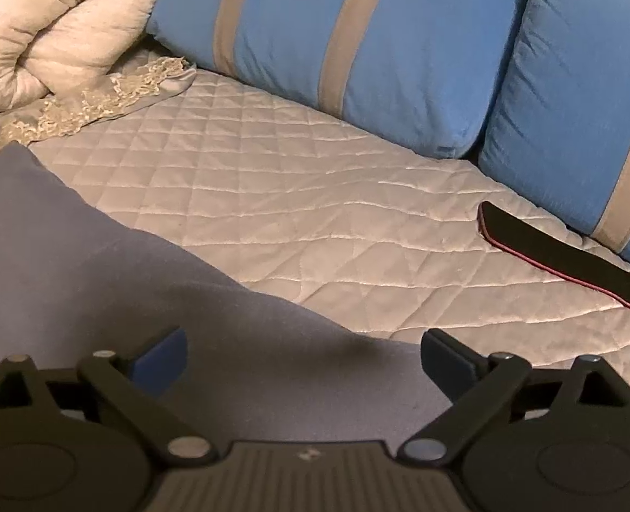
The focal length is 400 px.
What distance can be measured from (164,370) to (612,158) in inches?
17.28

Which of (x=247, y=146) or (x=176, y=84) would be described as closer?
(x=247, y=146)

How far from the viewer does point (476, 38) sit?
1.290 ft

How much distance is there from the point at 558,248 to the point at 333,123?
32.2 centimetres

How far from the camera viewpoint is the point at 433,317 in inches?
11.16

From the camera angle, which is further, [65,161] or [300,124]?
[300,124]

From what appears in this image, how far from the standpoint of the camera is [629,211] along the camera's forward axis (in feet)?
1.082

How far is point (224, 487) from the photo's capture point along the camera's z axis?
0.158ft

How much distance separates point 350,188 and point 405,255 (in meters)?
0.094

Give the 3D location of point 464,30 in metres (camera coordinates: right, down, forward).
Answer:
(0.177, -0.261, 0.394)

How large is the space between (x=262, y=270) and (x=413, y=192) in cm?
18.6

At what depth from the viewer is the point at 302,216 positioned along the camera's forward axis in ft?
1.120

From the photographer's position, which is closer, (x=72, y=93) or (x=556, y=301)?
(x=556, y=301)

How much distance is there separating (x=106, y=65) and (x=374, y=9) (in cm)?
43.8

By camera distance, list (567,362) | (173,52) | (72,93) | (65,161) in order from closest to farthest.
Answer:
(567,362), (65,161), (72,93), (173,52)

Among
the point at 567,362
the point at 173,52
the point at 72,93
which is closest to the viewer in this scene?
the point at 567,362

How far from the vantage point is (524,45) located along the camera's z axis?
1.186ft

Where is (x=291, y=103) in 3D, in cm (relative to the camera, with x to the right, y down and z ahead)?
(-3.3, -22.0, 55.0)

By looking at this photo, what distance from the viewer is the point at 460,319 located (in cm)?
28.5

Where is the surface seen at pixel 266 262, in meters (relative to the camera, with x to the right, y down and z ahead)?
(-0.035, 0.005, 0.294)

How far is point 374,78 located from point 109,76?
16.19 inches

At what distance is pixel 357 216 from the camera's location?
13.51 inches

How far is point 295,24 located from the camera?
0.477 meters
